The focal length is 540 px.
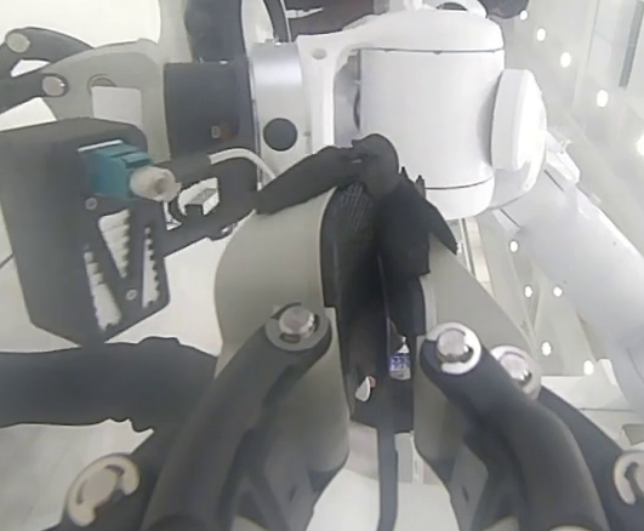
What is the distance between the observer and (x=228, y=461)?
0.08m

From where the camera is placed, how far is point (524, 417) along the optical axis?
0.253 ft

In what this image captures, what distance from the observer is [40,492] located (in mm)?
1510

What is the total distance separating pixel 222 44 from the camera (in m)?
2.17

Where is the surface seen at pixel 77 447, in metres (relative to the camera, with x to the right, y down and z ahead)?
(-0.643, 0.480, 1.646)

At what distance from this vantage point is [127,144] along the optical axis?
0.17 metres

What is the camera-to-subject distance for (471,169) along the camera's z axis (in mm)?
269

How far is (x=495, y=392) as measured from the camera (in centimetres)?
8.1

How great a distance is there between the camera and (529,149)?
27.3cm

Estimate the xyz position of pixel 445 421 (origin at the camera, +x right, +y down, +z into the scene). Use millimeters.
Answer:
(21, 24, 88)

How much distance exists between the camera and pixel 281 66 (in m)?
0.24
